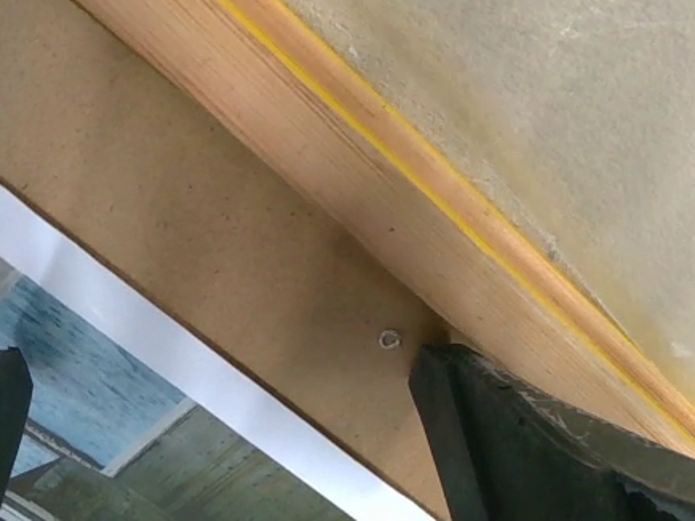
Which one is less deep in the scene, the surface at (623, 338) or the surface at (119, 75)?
The surface at (119, 75).
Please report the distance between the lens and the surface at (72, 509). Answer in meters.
0.170m.
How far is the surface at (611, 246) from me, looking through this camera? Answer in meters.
0.150m.
